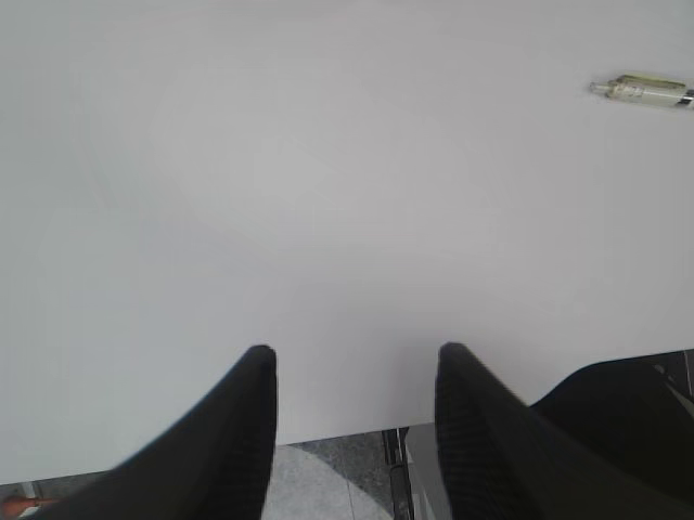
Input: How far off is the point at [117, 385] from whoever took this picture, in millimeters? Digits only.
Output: 350
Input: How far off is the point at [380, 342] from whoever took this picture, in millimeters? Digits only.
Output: 347
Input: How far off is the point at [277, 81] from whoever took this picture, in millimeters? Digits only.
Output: 343
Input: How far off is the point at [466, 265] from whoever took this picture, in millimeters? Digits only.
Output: 346
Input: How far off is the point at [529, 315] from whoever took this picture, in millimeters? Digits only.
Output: 347
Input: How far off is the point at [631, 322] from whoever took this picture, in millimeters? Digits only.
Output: 346
